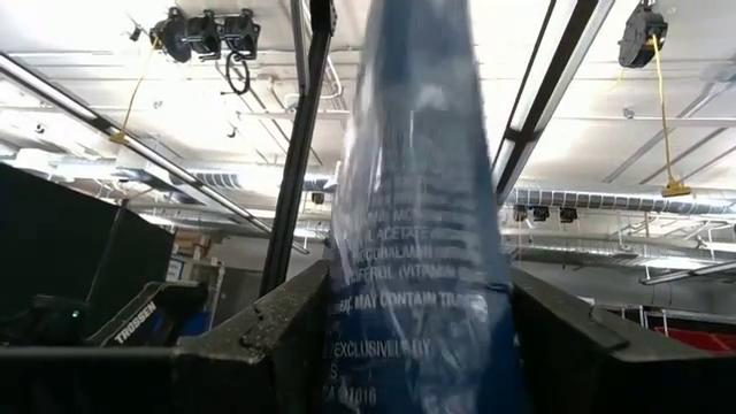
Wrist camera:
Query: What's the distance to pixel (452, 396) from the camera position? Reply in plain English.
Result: Its depth is about 6.8 centimeters.
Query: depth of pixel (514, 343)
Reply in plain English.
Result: 7.8 centimeters, roughly.
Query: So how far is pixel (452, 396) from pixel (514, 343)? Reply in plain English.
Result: Roughly 1.9 centimeters.
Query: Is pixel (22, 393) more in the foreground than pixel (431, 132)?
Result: yes
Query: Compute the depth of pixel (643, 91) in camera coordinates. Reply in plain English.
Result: Around 271.3 centimeters.
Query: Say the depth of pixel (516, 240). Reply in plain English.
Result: 474.2 centimeters.
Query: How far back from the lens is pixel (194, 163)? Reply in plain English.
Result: Somewhere near 407.1 centimeters.
